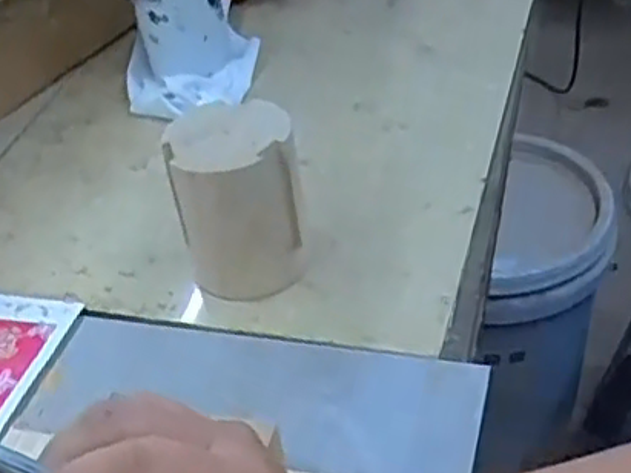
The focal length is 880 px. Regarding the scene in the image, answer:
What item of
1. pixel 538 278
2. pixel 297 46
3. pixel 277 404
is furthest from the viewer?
pixel 538 278

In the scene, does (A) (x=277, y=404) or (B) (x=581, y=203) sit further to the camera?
(B) (x=581, y=203)

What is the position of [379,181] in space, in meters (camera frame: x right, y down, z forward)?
(0.046, -0.039, 0.629)

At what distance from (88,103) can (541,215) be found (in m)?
0.539

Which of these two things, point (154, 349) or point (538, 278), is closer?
point (154, 349)

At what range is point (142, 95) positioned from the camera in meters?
0.738

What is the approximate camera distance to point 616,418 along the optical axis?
923mm

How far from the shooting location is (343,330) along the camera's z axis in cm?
52.0

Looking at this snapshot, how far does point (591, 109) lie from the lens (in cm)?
197.8

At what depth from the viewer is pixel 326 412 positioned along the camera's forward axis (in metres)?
0.487

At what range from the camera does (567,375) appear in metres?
1.119

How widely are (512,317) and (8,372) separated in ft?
2.088

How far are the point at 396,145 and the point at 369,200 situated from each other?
0.244ft

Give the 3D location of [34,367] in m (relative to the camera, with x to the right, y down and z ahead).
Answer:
(-0.169, 0.079, 0.533)

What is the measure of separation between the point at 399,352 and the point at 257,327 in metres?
0.092

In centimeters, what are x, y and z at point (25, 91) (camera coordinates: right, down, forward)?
(-25.3, -12.6, 76.7)

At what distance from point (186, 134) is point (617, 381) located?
0.630 meters

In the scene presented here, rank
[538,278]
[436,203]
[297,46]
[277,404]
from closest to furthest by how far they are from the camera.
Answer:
[277,404]
[436,203]
[297,46]
[538,278]

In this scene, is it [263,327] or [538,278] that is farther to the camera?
[538,278]

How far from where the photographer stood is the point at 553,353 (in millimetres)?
1090

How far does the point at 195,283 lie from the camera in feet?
1.857

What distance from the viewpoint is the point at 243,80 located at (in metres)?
0.758

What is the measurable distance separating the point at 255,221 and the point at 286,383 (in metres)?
0.097
